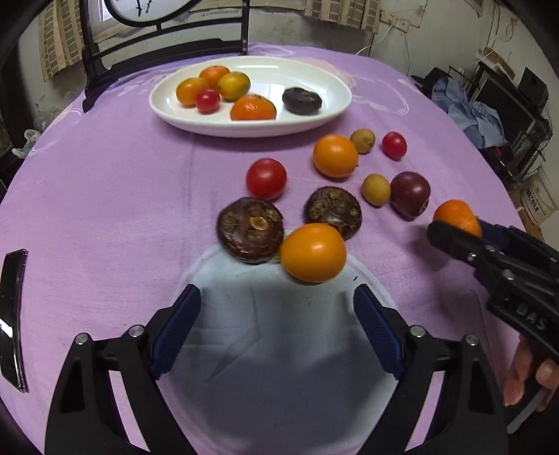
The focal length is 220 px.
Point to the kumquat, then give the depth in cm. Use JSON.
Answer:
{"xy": [313, 253], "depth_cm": 11.4}

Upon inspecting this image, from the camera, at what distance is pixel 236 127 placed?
158 millimetres

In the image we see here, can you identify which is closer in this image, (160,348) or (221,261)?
(160,348)

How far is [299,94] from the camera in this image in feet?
0.68

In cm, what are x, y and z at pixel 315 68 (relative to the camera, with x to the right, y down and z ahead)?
(6.3, -26.0, 26.8)

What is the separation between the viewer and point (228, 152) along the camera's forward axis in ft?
0.61

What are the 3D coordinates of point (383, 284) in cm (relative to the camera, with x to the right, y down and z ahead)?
(7.6, 3.8, 13.5)

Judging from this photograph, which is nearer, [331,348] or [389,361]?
[389,361]

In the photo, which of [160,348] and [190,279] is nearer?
[160,348]

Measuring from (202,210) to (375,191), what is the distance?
13.5 cm

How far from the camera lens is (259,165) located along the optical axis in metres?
0.15

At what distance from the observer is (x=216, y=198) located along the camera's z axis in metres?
0.16

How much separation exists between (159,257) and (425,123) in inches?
16.25

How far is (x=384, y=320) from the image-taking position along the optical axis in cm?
7.8

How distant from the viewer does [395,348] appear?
0.209 feet

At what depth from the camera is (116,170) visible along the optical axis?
16.8cm

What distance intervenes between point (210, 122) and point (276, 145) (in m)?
0.07
